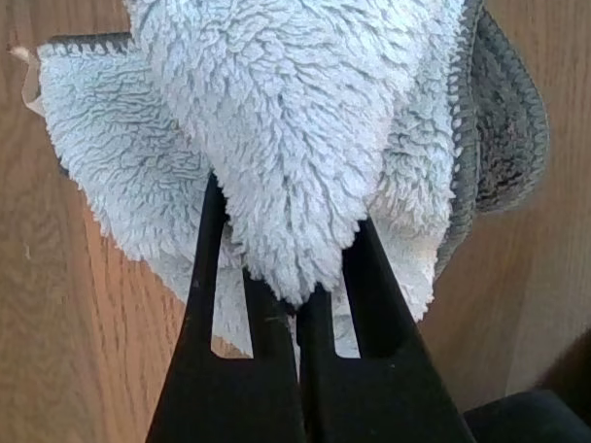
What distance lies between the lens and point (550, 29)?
459mm

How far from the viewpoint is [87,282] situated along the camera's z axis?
512 mm

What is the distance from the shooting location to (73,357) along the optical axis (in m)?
0.544

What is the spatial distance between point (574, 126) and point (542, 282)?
5.34 inches

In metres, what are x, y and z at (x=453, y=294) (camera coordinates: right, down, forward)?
(0.130, 0.061, 0.552)

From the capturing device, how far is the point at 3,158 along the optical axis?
458 mm

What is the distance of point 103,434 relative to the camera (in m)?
0.586

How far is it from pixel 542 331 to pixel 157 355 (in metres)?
0.336

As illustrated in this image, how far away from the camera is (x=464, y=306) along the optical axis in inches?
21.96

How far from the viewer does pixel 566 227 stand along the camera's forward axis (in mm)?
533

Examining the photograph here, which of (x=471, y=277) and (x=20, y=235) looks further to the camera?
(x=471, y=277)

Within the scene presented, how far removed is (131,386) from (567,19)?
45.7 centimetres

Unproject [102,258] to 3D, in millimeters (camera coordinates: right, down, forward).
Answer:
(-158, 31, 504)

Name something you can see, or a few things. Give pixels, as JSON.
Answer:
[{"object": "cloth", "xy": [283, 90]}]

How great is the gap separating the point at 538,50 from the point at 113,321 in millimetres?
394

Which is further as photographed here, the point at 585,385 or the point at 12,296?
the point at 585,385

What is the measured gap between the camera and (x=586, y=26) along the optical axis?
0.461 m
